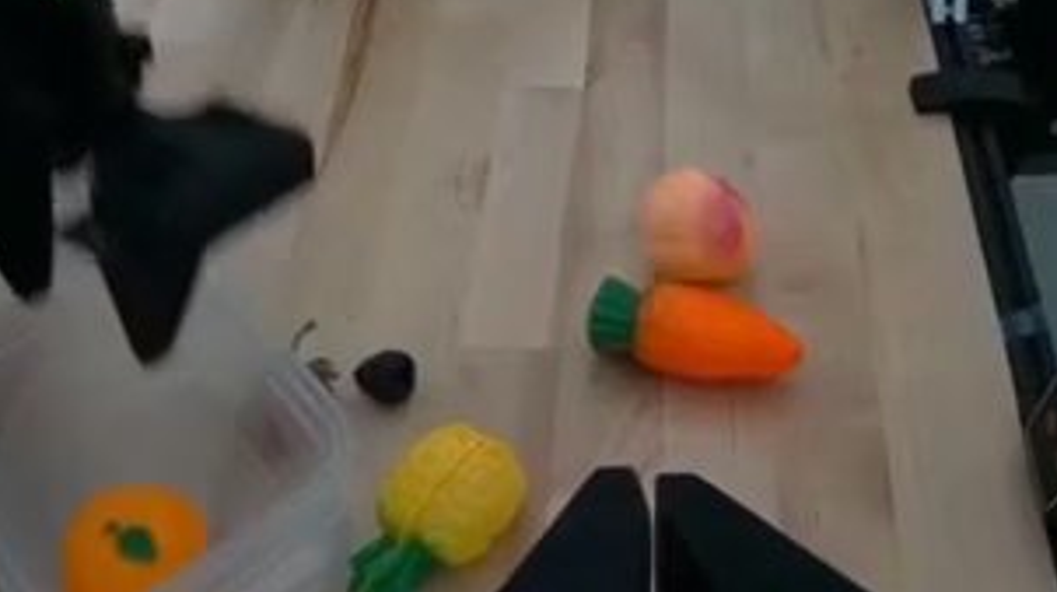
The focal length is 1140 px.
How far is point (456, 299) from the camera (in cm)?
54.5
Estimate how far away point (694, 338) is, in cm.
48.1
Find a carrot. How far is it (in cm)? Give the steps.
Position in the image: (694, 334)
Endpoints: (589, 313), (798, 354)
Span in pixels = √((798 - 589)² + (354 - 313)²) = 213 px
True span ≈ 9.2 cm
Distance = focal length · true span / span in pixels = 1140 · 9.2 / 213 = 49.2 cm
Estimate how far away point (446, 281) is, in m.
0.553
